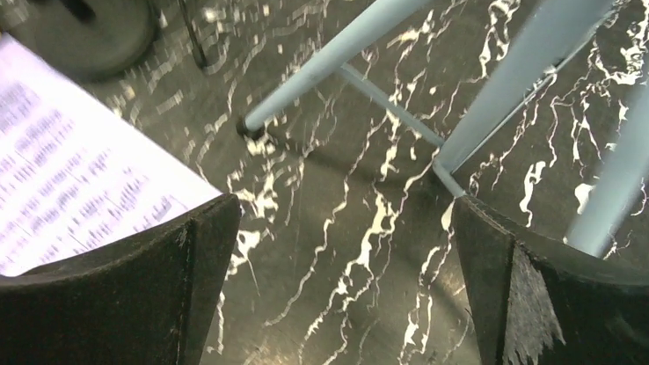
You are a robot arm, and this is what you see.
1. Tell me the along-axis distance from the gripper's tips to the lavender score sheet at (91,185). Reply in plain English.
The lavender score sheet: 11.4 cm.
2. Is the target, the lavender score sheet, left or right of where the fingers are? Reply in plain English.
It's left for the lavender score sheet.
